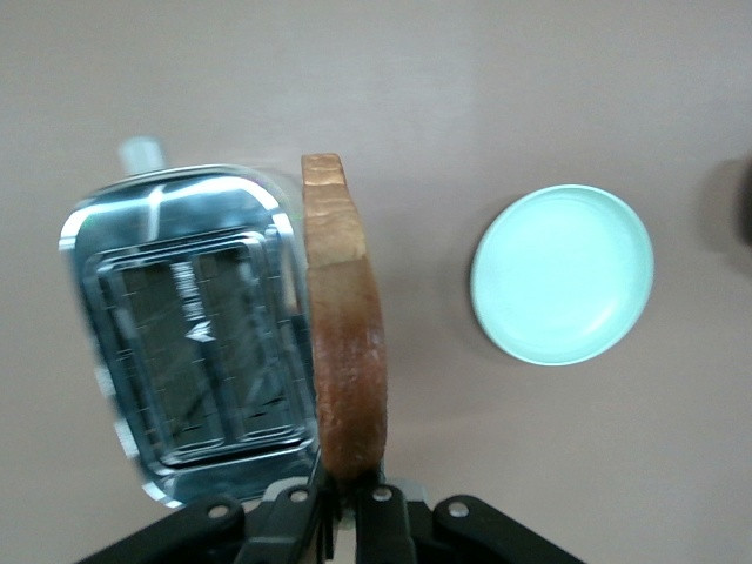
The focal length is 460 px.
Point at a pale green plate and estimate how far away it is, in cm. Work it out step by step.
Location: (562, 273)
Endpoints: (470, 275), (652, 275)
Span in the image = 652 - 470 = 182 px
Real span ~ 20.6 cm
Distance = focal length * real span / span in the image = 460 * 20.6 / 182 = 52.1 cm
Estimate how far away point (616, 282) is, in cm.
51.0
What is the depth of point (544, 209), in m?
0.487
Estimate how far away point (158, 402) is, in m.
0.322
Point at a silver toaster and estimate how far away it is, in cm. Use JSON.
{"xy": [188, 341], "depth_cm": 31.6}
